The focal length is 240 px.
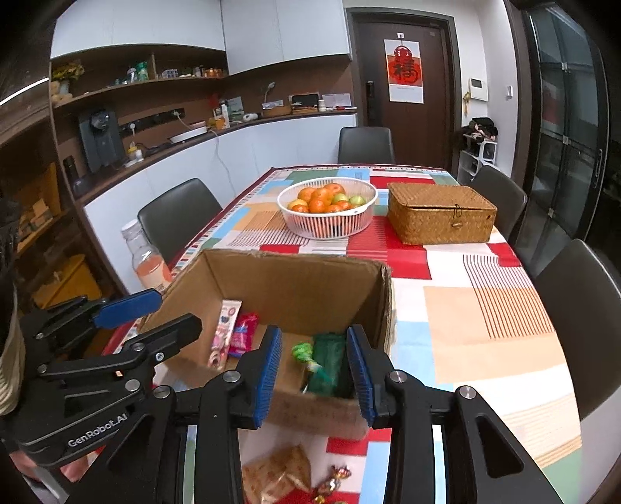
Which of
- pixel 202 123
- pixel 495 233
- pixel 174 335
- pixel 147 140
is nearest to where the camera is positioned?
pixel 174 335

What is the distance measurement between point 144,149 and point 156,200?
0.87 meters

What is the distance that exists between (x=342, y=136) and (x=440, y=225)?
4.388ft

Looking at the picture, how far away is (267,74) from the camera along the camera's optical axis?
1.64 meters

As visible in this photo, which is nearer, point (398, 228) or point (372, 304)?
point (372, 304)

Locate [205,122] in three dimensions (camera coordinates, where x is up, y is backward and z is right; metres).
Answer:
(1.149, -1.498, -0.859)

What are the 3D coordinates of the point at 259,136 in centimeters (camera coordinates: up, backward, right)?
(112.7, -180.7, -47.1)

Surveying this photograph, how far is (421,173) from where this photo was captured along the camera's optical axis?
0.92m

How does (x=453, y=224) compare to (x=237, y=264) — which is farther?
(x=453, y=224)

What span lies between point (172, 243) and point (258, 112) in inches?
70.07

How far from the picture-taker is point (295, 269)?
267 mm

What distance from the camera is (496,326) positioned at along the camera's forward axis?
11.98 inches

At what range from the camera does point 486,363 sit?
0.26 metres

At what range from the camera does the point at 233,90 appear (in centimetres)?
176.9

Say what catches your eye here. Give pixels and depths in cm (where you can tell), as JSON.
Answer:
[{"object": "dark green packet", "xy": [328, 363], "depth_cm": 27.6}, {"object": "tan snack bag", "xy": [278, 477]}, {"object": "red packet", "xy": [243, 335], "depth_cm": 31.5}]

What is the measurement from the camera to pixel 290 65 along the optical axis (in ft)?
4.96

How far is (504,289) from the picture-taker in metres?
0.36

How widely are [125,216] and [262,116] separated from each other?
1646 mm
